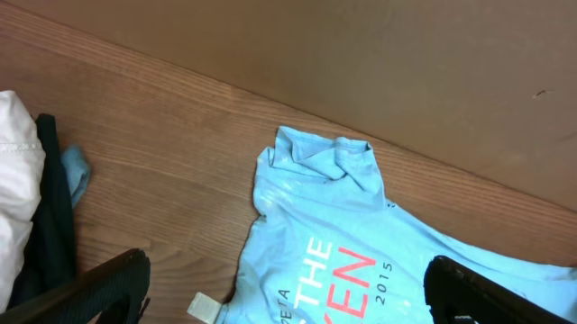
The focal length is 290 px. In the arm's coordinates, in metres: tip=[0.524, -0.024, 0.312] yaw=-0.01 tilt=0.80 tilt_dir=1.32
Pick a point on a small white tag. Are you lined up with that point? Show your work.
Small white tag: at (205, 306)
Going straight down, the gripper lands at: (231, 260)
Error right in the image ~ -0.029 m
Error up in the image ~ -0.055 m
Image right, in the arm's axes = (cos(yaw), sin(yaw)) = (cos(-0.01), sin(-0.01)) = (1.000, -0.010)
Image up, in the arm's axes = (-sin(yaw), cos(yaw)) = (0.010, 1.000)
Move = error right * image right + error up * image up = -0.029 * (1.000, -0.010) + (-0.055) * (0.010, 1.000) = (-0.030, -0.055) m
Target = tip + move = (0.524, -0.024) + (-0.030, -0.055) = (0.494, -0.079) m
Length of the move = sqrt((-0.030)**2 + (-0.055)**2) = 0.063 m
Lined up (within 0.02 m)? 0.063 >= 0.02, so no
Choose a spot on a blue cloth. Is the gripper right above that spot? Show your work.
Blue cloth: at (77, 167)
Going straight down, the gripper lands at: (231, 260)
Error right in the image ~ -0.185 m
Error up in the image ~ 0.100 m
Image right, in the arm's axes = (cos(yaw), sin(yaw)) = (cos(-0.01), sin(-0.01)) = (1.000, -0.010)
Image up, in the arm's axes = (-sin(yaw), cos(yaw)) = (0.010, 1.000)
Move = error right * image right + error up * image up = -0.185 * (1.000, -0.010) + 0.100 * (0.010, 1.000) = (-0.184, 0.102) m
Target = tip + move = (0.524, -0.024) + (-0.184, 0.102) = (0.340, 0.078) m
Length of the move = sqrt((-0.184)**2 + 0.102**2) = 0.210 m
Lined up (within 0.02 m)? 0.210 >= 0.02, so no
